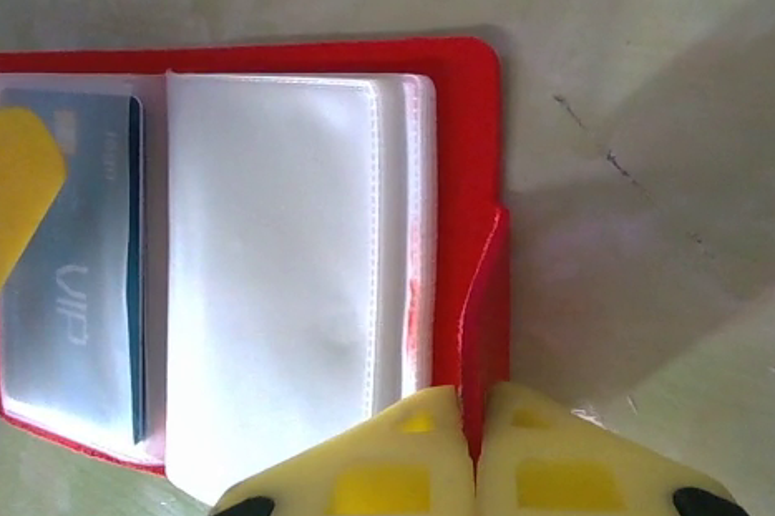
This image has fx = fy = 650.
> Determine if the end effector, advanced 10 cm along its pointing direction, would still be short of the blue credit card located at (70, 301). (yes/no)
no
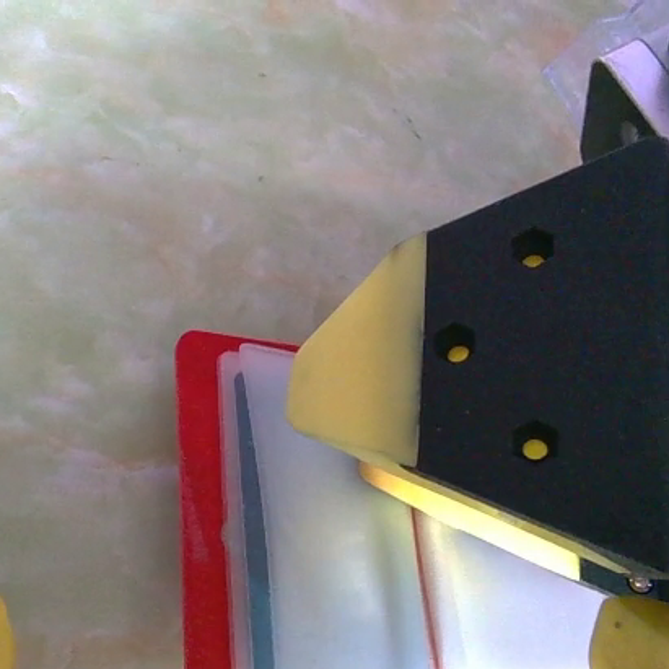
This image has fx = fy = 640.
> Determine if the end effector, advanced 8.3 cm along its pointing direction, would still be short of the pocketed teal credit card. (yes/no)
no
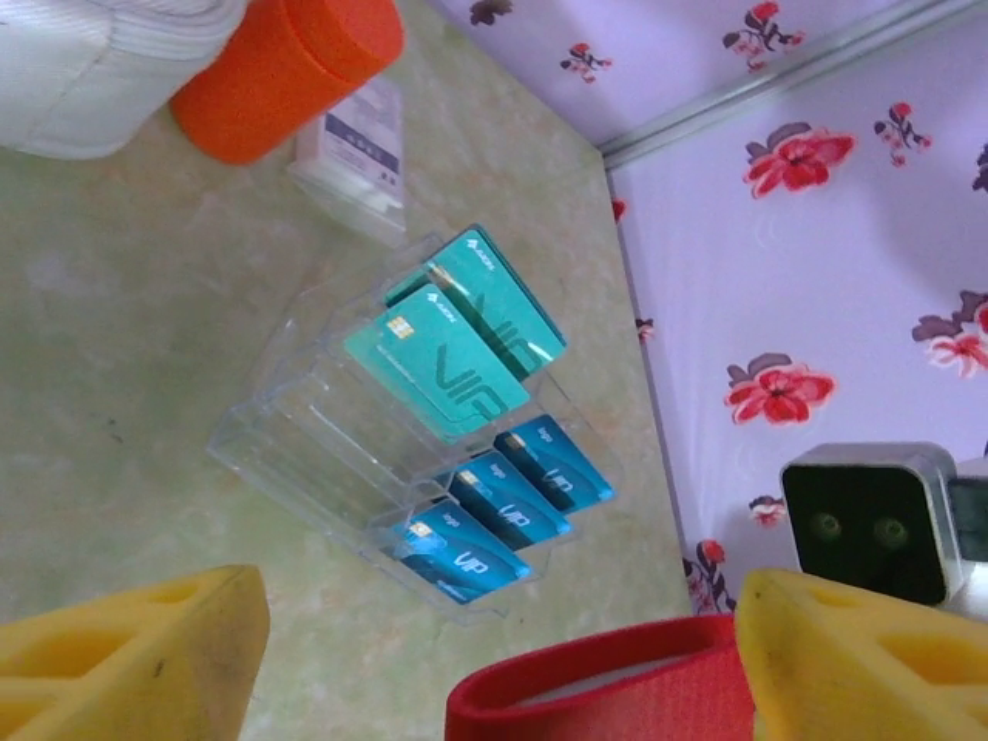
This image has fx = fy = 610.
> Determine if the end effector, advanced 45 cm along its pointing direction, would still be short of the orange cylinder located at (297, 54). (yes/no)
no
